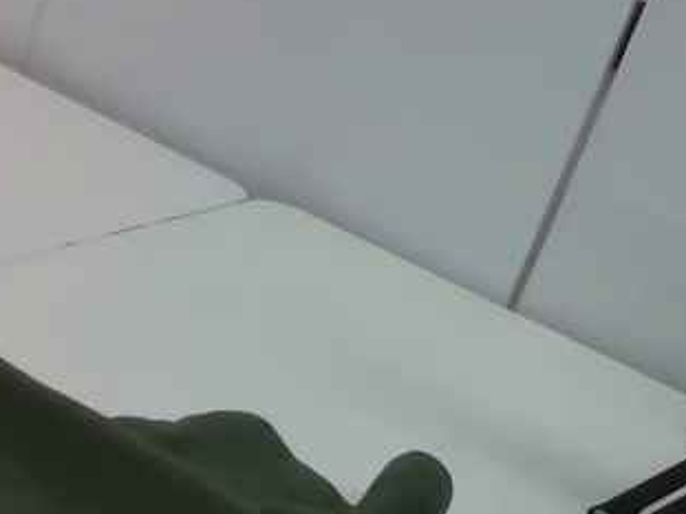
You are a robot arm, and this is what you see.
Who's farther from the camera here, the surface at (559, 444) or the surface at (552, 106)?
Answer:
The surface at (552, 106).
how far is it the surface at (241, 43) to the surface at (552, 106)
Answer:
About 20.5cm.
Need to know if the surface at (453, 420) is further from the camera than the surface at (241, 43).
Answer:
No.
